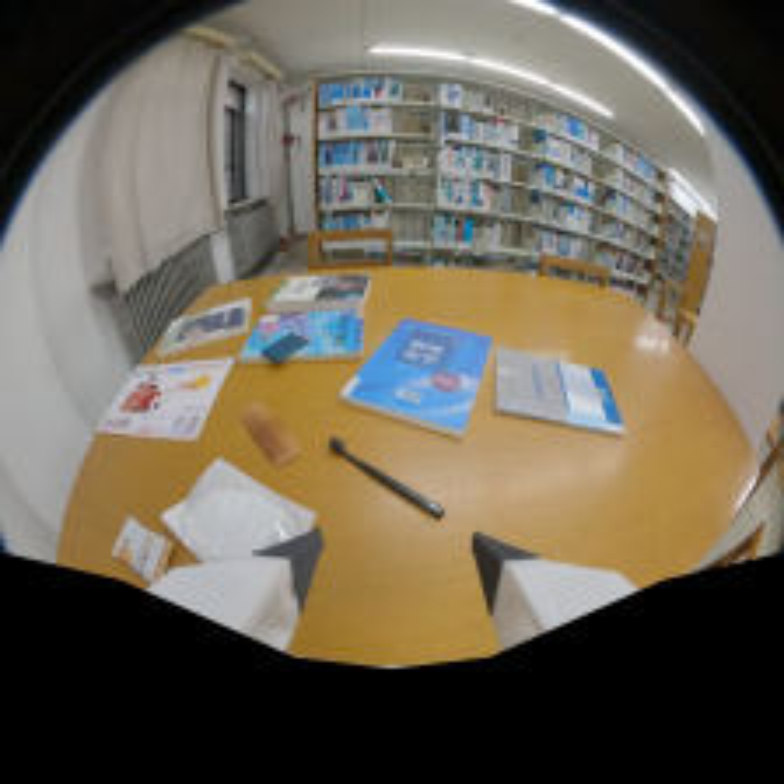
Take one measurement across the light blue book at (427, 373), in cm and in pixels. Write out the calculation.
Physical span ≈ 19.7 cm
Edge pixels: (374, 357), (478, 389)
Span in pixels = √((478 - 374)² + (389 - 357)²) = 109 px
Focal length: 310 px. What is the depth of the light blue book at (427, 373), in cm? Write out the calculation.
Distance = focal length · physical span / span in pixels = 310 · 19.7 / 109 = 56.0 cm
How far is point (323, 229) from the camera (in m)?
2.239
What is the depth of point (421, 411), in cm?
46.7
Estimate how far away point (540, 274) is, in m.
1.087
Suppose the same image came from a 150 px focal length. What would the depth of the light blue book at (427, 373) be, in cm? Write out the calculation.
Distance = focal length · physical span / span in pixels = 150 · 19.7 / 109 = 27.1 cm
